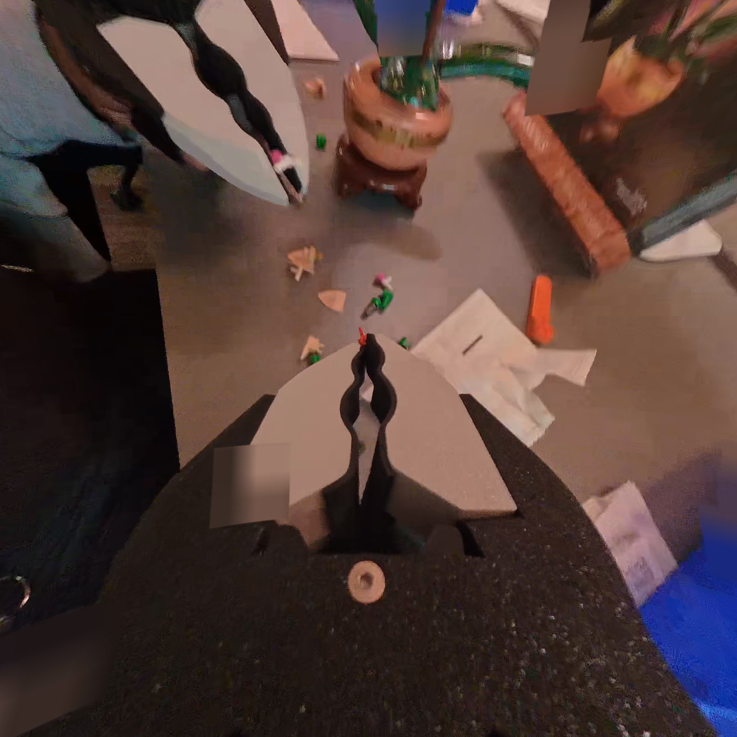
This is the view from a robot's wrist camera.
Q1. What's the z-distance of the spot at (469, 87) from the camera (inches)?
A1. About 15.6 inches

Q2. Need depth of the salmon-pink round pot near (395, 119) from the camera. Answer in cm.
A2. About 20.4 centimetres

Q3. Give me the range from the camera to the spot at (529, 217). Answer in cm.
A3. About 31.4 centimetres

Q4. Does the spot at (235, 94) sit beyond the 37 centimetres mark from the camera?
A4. Nope

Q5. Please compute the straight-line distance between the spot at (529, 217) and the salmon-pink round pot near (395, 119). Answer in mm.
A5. About 184 millimetres

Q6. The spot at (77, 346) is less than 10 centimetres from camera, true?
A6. Nope

